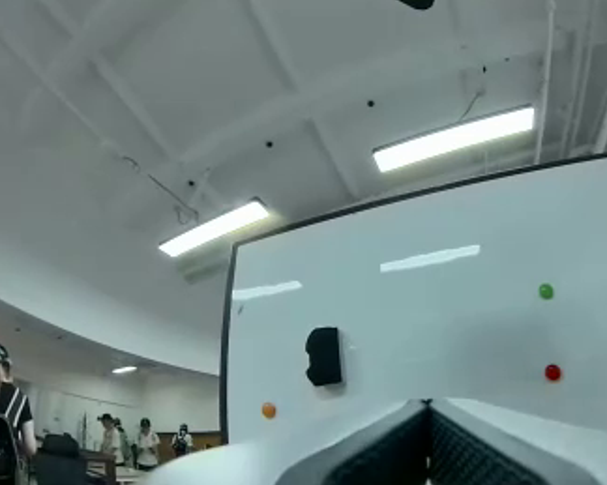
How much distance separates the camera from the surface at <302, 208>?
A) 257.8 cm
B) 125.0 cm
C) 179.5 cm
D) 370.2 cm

D

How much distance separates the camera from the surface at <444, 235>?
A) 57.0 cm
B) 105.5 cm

A

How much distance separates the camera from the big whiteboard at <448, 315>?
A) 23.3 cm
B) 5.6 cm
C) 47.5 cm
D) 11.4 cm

C

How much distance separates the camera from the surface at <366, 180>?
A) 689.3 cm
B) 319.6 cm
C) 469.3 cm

B

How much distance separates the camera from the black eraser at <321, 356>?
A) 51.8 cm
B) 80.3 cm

A

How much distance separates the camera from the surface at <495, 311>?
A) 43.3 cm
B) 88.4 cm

A

